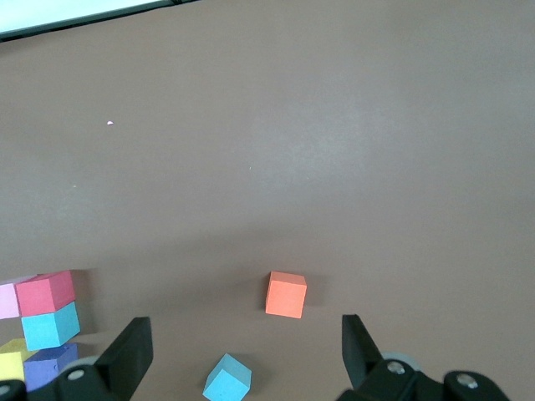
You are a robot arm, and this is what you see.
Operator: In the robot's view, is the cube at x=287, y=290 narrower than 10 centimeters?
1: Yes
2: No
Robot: 1
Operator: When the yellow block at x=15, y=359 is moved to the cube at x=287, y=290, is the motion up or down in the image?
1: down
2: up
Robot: 2
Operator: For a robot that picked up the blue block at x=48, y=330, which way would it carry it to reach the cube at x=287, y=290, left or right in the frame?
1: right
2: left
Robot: 1
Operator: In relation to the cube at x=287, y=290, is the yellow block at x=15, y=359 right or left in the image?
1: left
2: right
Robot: 1
